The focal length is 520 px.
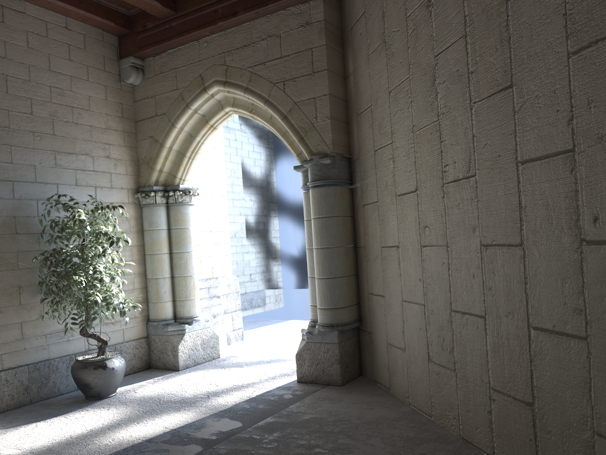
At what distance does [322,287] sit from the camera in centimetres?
401

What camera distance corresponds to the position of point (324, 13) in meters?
3.95

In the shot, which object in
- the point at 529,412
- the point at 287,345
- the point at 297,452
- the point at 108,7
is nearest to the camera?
the point at 529,412

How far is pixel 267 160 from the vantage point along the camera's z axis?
653 cm

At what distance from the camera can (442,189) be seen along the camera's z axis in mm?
2803

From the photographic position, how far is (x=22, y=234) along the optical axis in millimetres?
4058

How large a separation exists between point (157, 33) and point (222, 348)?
326 cm

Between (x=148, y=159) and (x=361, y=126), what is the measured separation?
219cm

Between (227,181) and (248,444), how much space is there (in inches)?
267

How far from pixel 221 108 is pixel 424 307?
2.68 m

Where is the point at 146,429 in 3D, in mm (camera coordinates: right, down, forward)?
(-978, 1106, 3275)

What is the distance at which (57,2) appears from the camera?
4225 millimetres

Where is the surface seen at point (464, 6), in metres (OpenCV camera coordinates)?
(0.77, -1.16, 2.49)

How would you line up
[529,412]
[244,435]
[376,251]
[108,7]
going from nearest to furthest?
[529,412] → [244,435] → [376,251] → [108,7]

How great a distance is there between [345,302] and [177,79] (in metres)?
2.53

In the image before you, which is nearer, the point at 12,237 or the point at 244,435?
the point at 244,435

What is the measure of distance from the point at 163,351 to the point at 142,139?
6.62ft

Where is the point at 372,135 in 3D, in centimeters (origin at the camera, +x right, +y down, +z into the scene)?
(49, -83, 372)

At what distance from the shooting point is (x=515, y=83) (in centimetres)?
217

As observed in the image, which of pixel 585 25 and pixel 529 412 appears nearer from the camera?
pixel 585 25

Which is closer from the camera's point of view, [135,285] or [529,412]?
[529,412]

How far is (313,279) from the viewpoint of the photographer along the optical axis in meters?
4.24

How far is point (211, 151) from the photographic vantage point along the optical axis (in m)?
5.98
